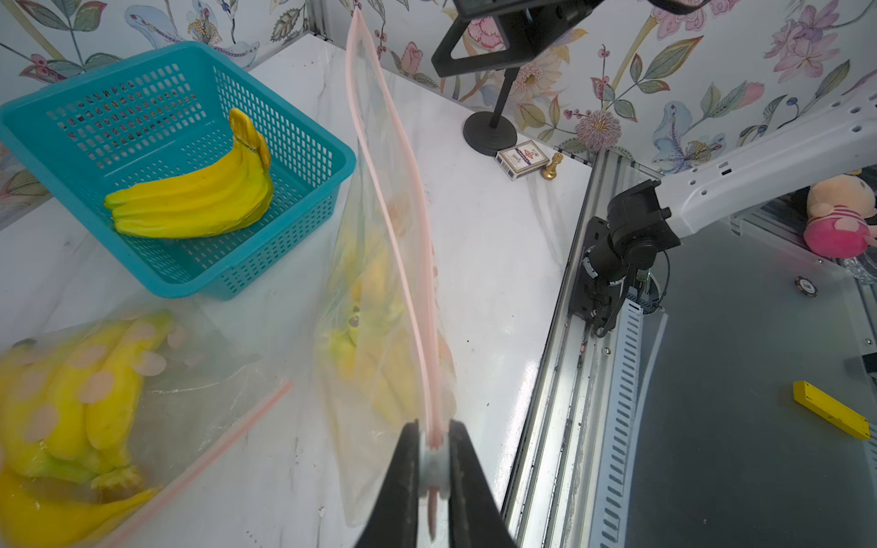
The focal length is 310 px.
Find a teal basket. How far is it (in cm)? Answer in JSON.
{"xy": [129, 124], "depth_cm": 44.8}
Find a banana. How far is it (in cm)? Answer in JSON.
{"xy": [108, 413], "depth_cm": 25.5}
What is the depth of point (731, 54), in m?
0.497
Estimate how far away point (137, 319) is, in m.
0.312
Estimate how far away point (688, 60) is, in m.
0.525
